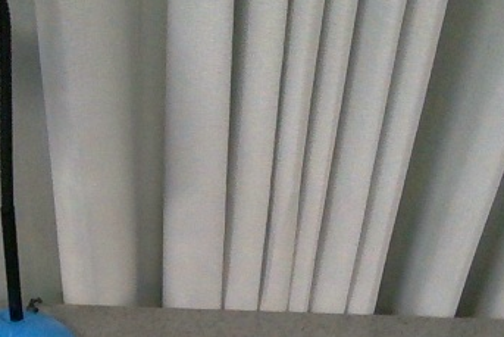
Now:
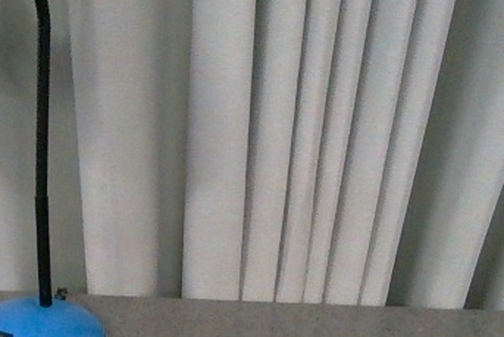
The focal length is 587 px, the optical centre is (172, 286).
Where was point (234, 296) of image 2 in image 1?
[216, 305]
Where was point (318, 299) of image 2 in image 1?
[304, 307]
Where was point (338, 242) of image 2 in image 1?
[325, 249]
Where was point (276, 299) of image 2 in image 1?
[261, 308]
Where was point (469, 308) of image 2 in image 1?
[461, 316]
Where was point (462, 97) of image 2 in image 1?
[455, 98]
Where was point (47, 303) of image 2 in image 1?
[18, 317]
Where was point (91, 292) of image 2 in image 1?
[68, 301]
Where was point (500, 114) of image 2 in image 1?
[495, 116]
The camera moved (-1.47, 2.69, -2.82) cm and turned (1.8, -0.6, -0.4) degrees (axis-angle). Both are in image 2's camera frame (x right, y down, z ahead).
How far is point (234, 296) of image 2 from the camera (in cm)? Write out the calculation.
Match in image 1: (216, 305)
Lens distortion: small
With the camera's turn undone = (216, 305) rotated by (-1.8, 0.6, 0.4) degrees = (222, 324)
Shift in y = 324 − 296 = 28 px
Pixels from centre = 324 − 286 = 38 px
Depth = (focal length × move down − pixels from centre × move ahead) / shift = (587 × 2.69 − 38 × (-2.82)) / 28 = (1579.03 − (-107.16)) / 28 = 1686.19 / 28 = 60.2 cm
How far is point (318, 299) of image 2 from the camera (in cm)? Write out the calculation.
Match in image 1: (304, 307)
Lens distortion: small
With the camera's turn undone = (304, 307) rotated by (-1.8, 0.6, 0.4) degrees = (310, 327)
Shift in y = 327 − 299 = 28 px
Pixels from centre = 327 − 286 = 41 px
Depth = (focal length × move down − pixels from centre × move ahead) / shift = (587 × 2.69 − 41 × (-2.82)) / 28 = (1579.03 − (-115.62)) / 28 = 1694.65 / 28 = 60.5 cm
